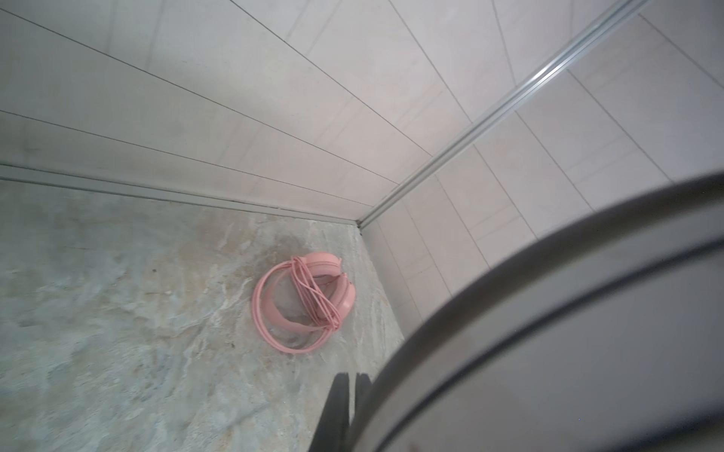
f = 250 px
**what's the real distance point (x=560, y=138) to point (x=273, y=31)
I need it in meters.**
0.677 m

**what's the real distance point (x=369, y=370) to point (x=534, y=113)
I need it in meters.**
0.739 m

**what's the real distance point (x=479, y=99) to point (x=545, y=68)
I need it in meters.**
0.162 m

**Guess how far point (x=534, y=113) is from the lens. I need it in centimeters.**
64.8 cm

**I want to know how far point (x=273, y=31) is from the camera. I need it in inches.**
13.8 in

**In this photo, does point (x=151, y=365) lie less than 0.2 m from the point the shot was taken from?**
no

